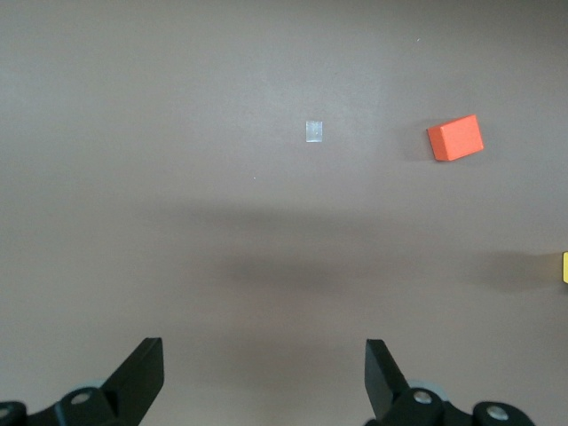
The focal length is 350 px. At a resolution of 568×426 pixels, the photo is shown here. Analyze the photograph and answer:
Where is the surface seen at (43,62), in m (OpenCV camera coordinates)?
(-0.353, -0.223, 0.493)

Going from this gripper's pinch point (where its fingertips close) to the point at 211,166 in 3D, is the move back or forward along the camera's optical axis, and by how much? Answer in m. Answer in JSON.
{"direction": "forward", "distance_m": 0.354}

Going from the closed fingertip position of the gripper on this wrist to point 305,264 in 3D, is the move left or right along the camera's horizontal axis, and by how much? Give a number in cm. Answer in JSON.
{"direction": "right", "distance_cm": 4.0}

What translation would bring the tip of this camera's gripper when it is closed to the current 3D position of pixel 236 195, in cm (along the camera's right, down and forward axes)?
(-6.6, -9.5, 36.3)

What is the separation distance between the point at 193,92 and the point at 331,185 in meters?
0.244

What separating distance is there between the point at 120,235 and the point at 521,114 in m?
0.633

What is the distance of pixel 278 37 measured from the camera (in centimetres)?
48.1

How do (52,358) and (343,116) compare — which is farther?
(52,358)

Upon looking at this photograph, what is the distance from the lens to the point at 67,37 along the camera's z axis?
486 mm

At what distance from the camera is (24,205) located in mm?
536

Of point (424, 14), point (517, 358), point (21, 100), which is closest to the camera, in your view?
point (424, 14)

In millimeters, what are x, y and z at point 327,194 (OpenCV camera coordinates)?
(63, -33, 524)

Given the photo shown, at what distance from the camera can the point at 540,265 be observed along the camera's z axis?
0.540 m

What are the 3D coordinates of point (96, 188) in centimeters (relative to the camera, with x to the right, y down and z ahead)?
(-29.5, -4.4, 52.9)

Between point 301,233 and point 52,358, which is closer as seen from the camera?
point 301,233

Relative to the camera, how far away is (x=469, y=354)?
0.572 metres

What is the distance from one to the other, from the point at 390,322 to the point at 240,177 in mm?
338

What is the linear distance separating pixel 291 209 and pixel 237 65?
0.224 m

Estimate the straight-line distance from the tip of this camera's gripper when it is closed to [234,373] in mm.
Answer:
478

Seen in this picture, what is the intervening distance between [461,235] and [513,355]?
233 mm

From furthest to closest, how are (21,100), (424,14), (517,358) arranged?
(517,358)
(21,100)
(424,14)

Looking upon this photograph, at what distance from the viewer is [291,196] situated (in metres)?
0.526

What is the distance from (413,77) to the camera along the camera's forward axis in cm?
48.8

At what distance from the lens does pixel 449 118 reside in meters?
0.499

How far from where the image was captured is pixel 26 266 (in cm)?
55.7

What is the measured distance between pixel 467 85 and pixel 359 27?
0.572 ft

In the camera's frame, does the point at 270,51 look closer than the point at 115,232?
Yes
